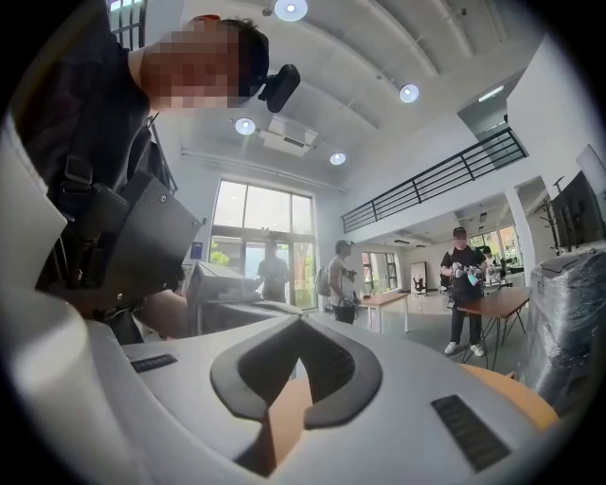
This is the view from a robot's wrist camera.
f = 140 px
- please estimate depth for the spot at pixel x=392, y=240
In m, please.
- Approximately 6.13 m.
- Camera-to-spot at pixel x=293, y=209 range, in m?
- Approximately 6.64 m.
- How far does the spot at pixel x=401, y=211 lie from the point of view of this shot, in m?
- Approximately 4.54 m.
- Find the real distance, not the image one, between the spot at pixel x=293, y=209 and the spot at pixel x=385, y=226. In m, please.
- Approximately 4.08 m.
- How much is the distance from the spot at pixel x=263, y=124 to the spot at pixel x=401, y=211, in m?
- Approximately 6.02 m.
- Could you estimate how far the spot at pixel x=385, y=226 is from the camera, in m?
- Approximately 5.07 m.
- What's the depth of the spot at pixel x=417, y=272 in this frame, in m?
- Approximately 7.58 m.
